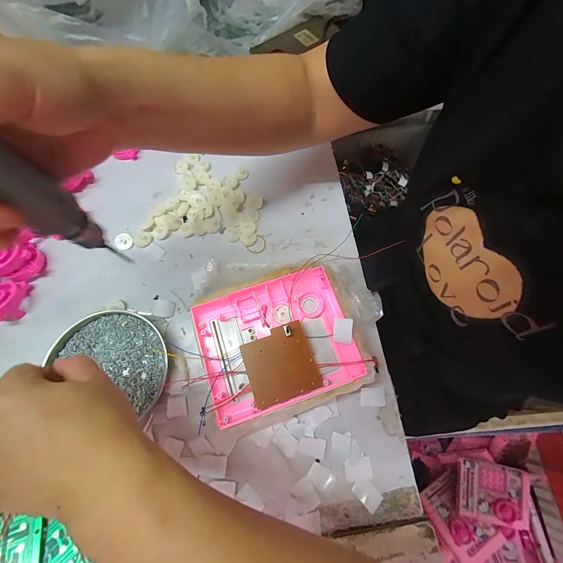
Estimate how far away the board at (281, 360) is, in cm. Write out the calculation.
Edges: (273, 328), (298, 396)
True size ≈ 7.9 cm
Size in the image = √((298 − 273)² + (396 − 328)²) = 72 px
Focal length ≈ 260 px
Depth = focal length × true size / size in the image = 260 × 7.9 / 72 = 28.5 cm
